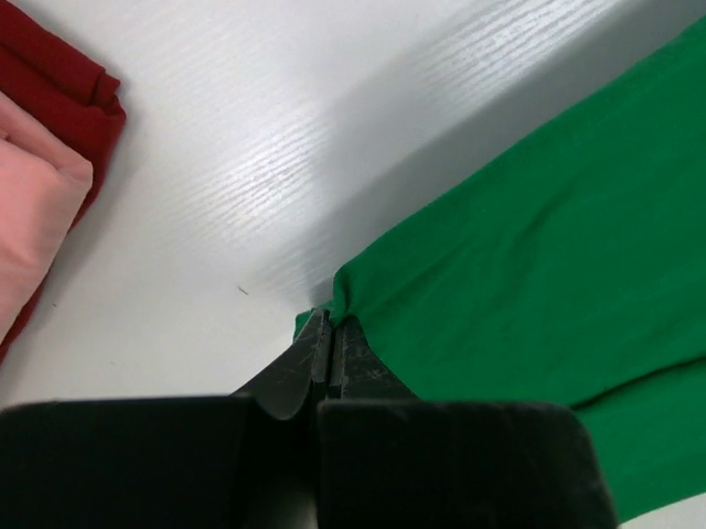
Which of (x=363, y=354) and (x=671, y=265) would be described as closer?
(x=363, y=354)

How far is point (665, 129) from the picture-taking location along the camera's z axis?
19.1 centimetres

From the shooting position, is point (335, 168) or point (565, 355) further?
point (565, 355)

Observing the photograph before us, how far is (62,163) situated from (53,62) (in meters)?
0.047

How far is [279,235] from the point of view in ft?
0.745

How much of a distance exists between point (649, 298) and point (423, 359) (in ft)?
0.409

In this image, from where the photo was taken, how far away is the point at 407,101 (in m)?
0.206

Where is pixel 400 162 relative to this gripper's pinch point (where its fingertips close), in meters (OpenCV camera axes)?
(0.028, -0.070, 0.065)

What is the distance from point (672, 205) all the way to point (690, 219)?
1.3cm

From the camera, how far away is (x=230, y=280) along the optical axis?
0.772ft

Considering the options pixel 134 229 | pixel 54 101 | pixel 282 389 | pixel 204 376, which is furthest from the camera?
pixel 204 376

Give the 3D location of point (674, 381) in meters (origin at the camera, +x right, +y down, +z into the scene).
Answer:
(0.183, 0.064, 0.246)

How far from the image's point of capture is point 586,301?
22.9cm

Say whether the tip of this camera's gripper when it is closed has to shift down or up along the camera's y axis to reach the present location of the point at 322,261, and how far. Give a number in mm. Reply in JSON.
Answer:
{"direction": "up", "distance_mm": 21}

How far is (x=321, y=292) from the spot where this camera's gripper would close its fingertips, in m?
0.089

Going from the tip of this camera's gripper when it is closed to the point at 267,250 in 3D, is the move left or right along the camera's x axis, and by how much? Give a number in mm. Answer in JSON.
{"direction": "left", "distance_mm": 41}

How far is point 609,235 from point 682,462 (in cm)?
16.7

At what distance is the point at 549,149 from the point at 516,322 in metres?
0.092

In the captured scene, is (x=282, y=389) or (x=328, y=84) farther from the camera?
(x=328, y=84)

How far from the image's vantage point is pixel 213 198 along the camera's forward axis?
0.221 m

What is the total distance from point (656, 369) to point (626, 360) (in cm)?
2.3

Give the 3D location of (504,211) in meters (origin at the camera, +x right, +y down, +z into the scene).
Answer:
(0.069, -0.028, 0.199)

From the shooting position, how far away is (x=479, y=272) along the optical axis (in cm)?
21.6

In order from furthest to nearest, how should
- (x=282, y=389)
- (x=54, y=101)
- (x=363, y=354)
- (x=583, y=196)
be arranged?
(x=583, y=196), (x=54, y=101), (x=363, y=354), (x=282, y=389)

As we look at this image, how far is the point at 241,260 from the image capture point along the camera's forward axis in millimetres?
232

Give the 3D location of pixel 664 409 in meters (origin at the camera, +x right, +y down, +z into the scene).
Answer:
(0.183, 0.082, 0.252)

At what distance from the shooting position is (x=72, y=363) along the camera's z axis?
0.827 ft
